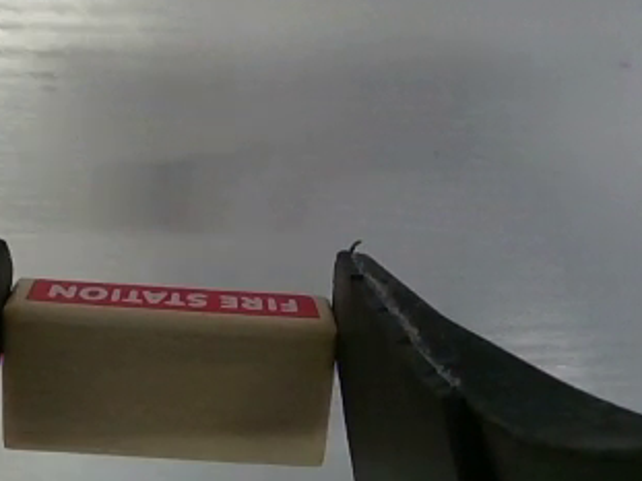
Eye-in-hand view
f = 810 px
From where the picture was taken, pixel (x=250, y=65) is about 7.8in away.
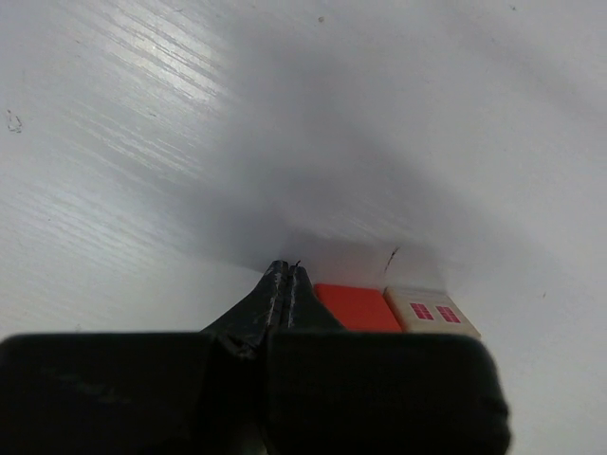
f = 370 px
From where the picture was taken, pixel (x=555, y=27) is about 5.0in away.
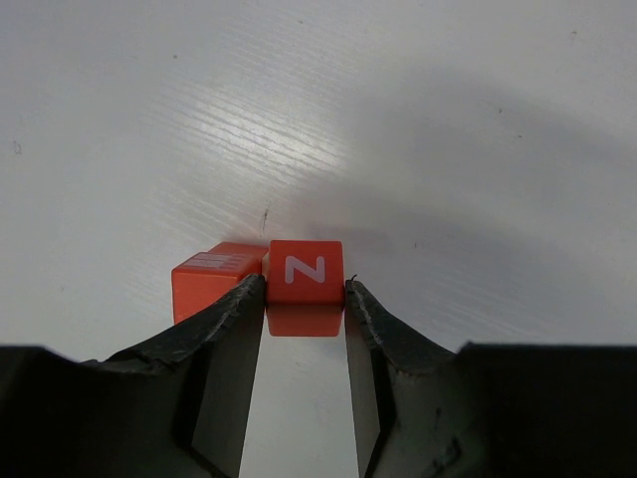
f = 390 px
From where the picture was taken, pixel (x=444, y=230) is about 8.0in away.
